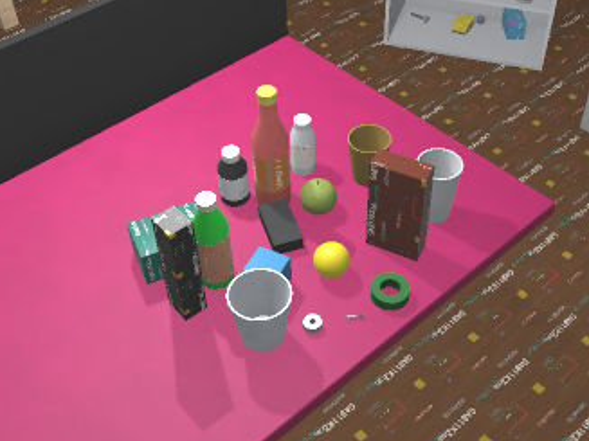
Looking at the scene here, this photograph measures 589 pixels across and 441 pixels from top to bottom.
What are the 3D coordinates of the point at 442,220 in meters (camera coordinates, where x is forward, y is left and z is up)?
(1.353, -0.244, 0.000)

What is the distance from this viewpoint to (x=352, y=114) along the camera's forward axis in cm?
155.5

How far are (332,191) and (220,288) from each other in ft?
0.799

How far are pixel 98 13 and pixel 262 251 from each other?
20.40 inches

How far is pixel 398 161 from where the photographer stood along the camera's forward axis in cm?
120.1

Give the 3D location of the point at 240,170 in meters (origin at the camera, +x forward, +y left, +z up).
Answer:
(1.345, 0.088, 0.083)

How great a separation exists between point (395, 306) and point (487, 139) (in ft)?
5.053

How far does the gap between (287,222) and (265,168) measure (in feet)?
0.311

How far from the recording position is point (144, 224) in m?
1.286

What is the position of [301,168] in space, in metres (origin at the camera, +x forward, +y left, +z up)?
(1.431, -0.013, 0.091)

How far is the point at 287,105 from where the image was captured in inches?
62.19

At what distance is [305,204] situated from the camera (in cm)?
134.9

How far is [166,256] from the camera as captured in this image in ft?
3.778

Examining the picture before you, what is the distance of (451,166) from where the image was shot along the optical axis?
1.325m

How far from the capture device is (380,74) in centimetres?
289.7

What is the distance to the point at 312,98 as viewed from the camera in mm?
1593

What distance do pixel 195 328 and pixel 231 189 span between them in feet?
0.840
